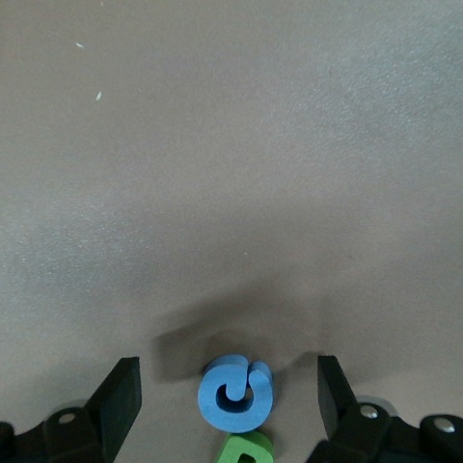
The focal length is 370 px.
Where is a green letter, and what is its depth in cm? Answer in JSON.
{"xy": [250, 449], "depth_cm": 15.7}
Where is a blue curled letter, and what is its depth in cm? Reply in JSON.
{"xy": [234, 394], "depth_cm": 15.2}
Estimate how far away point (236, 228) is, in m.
0.151
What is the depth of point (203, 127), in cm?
14.6
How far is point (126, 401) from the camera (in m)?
0.136
